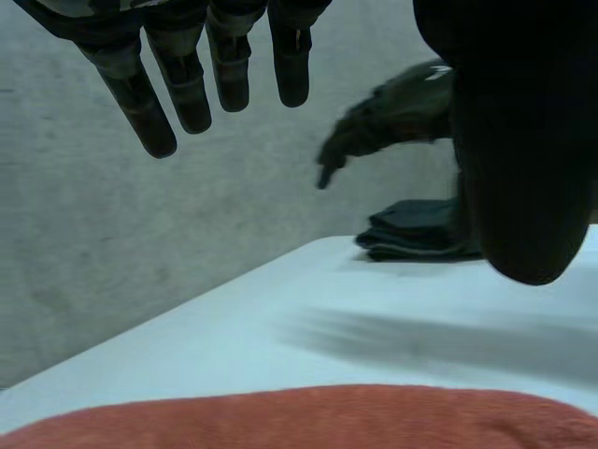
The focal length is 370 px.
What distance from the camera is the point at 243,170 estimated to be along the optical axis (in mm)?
841

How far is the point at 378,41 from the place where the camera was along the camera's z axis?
1.238 metres

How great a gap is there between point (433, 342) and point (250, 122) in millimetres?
662

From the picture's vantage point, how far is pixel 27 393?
502 mm

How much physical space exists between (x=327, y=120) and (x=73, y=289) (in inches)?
29.64

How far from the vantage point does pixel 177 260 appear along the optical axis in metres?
0.726

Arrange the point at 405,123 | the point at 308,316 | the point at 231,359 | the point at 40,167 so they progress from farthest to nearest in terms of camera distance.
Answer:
the point at 40,167 > the point at 308,316 > the point at 231,359 > the point at 405,123

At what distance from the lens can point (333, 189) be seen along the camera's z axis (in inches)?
41.27

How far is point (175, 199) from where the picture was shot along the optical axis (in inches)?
28.67

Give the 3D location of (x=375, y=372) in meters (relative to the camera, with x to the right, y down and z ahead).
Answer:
(0.071, 0.136, 0.344)

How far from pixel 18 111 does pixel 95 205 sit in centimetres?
17.6

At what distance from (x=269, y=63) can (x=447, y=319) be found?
0.750 metres

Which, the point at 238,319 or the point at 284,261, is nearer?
the point at 238,319

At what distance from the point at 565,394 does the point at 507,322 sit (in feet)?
0.360

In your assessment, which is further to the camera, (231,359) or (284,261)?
(284,261)

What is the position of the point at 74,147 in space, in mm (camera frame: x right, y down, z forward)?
(-379, -135, 611)

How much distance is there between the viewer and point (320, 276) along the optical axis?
0.659 m

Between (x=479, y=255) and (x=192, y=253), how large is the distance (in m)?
0.528

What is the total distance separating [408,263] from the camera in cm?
60.1

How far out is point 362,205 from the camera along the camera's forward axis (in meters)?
1.139

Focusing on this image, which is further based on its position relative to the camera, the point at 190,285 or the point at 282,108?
the point at 282,108

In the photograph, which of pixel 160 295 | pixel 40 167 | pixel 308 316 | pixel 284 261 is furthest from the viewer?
pixel 284 261

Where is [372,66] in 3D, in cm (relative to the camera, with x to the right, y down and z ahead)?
(23.9, -53.1, 120.6)
